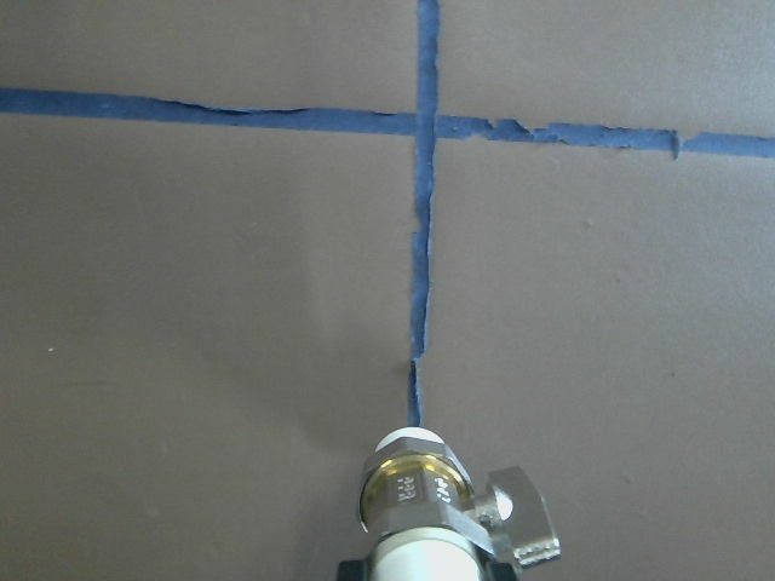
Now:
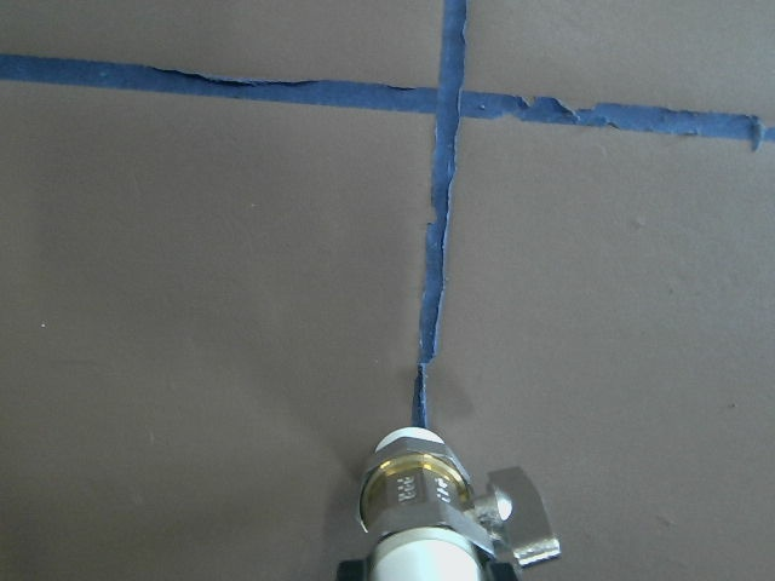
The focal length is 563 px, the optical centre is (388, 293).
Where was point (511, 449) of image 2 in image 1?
[496, 427]
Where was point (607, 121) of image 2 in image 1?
[558, 138]
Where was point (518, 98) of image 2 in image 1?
[485, 120]
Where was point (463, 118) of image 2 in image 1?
[438, 138]
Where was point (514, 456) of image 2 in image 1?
[499, 433]
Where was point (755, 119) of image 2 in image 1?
[674, 133]
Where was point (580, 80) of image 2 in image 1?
[534, 104]
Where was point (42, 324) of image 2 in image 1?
[53, 347]
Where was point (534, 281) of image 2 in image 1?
[507, 278]
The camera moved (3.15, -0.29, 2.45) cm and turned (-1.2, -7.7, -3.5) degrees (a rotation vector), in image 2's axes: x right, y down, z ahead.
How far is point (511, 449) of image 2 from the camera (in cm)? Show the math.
In image 1: (496, 427)
Lens distortion: small
Corrected for the turn = (496, 427) rotated by (1.2, 7.7, 3.5) degrees = (568, 428)
Shift in x = 568 - 511 = 57 px
Pixels from centre = 568 - 388 = 180 px
Depth = (focal length * move right - pixels from centre * move ahead) / shift = (563 * 3.15 - 180 * 2.45) / 57 = (1773.45 - 441) / 57 = 1332.45 / 57 = 23.4 cm
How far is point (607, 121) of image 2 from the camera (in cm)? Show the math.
In image 1: (558, 138)
Lens distortion: small
Corrected for the turn = (558, 138) rotated by (1.2, 7.7, 3.5) degrees = (656, 130)
Shift in x = 656 - 607 = 49 px
Pixels from centre = 656 - 388 = 268 px
Depth = (focal length * move right - pixels from centre * move ahead) / shift = (563 * 3.15 - 268 * 2.45) / 49 = (1773.45 - 656.6) / 49 = 1116.85 / 49 = 22.8 cm
